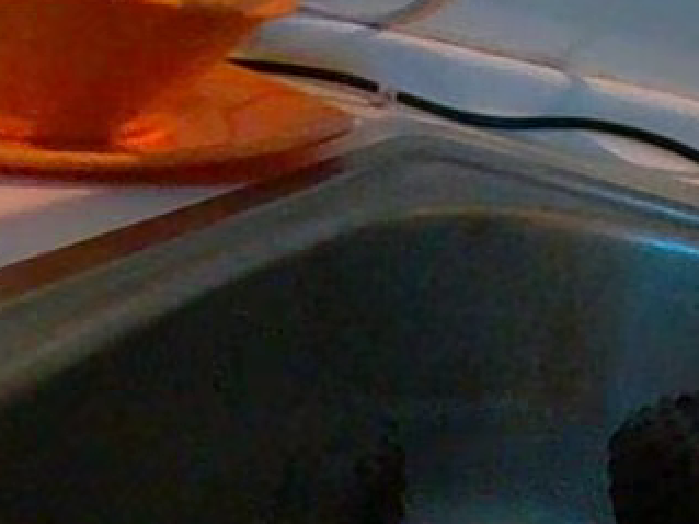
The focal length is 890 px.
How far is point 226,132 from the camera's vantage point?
13.54 inches

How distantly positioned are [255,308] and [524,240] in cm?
13.3

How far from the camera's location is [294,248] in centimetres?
29.2

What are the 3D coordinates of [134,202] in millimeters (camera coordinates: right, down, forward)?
(-68, -18, 294)

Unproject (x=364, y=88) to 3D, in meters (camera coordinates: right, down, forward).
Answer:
(0.009, -0.091, 0.478)

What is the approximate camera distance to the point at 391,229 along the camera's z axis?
331mm

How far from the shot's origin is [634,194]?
0.38 meters

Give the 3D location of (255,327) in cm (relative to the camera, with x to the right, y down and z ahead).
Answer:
(-2.8, 2.1, 27.4)

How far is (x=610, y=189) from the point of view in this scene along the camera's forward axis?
37.5cm

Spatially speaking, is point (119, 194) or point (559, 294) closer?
point (119, 194)

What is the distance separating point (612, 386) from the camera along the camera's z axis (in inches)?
14.34

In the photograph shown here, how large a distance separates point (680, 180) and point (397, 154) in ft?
0.46

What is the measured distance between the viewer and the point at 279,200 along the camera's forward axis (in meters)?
0.32

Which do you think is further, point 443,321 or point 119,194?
point 443,321

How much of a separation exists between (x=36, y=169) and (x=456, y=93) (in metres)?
0.24

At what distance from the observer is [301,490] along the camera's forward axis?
7.9 cm

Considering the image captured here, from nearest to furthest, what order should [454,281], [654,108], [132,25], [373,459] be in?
1. [373,459]
2. [132,25]
3. [454,281]
4. [654,108]

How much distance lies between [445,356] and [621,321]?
7.6 cm

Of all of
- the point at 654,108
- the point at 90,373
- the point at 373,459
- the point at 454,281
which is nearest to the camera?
the point at 373,459

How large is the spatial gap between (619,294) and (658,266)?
20 mm

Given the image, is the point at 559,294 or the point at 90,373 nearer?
the point at 90,373

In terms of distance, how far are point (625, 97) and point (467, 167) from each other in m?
0.11

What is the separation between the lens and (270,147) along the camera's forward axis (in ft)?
1.04
